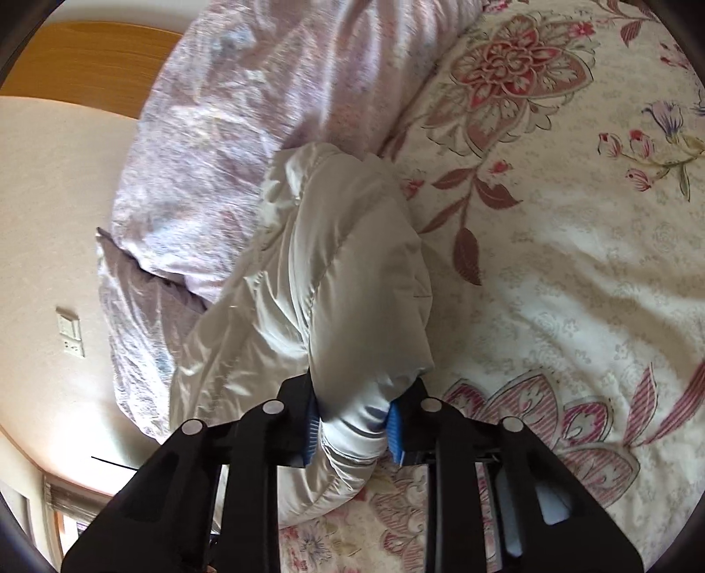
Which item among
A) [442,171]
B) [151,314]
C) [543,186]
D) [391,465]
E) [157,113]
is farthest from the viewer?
[151,314]

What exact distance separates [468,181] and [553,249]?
0.250ft

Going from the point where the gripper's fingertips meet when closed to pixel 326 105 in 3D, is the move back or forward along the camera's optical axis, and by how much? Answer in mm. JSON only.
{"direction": "forward", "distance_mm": 89}

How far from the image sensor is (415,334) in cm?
9.3

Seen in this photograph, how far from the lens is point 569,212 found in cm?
9.8

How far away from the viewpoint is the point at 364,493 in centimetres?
15.1

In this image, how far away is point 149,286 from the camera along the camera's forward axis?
346 millimetres

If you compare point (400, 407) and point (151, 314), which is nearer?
point (400, 407)

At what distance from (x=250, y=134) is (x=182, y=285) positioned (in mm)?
266

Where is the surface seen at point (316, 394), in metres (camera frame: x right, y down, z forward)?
(-0.013, 0.039, 0.093)

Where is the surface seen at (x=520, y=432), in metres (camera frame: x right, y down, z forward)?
(0.050, 0.043, 0.061)

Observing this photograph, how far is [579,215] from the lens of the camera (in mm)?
93

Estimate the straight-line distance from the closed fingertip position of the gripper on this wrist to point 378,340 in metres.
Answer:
0.04

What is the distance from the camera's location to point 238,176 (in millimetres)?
251

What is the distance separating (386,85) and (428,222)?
0.15 meters

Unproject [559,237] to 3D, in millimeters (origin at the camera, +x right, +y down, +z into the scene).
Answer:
(99, -23, 101)

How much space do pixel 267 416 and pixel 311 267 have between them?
6.0 cm

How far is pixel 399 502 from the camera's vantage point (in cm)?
12.6

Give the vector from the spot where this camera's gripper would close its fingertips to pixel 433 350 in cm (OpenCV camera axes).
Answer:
(4.6, 0.0, 1.8)

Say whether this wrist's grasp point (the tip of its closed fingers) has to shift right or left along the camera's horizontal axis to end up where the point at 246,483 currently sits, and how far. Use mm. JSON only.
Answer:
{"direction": "left", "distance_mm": 26}

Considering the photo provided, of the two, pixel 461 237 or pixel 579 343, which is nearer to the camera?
pixel 579 343

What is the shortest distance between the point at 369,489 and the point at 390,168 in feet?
0.86

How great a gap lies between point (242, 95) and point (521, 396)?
319 millimetres

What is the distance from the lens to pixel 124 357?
39.7 centimetres

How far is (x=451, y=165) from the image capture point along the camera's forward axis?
0.564 feet

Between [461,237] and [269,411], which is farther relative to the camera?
[461,237]

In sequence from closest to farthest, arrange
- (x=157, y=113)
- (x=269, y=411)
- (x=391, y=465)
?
(x=269, y=411)
(x=391, y=465)
(x=157, y=113)
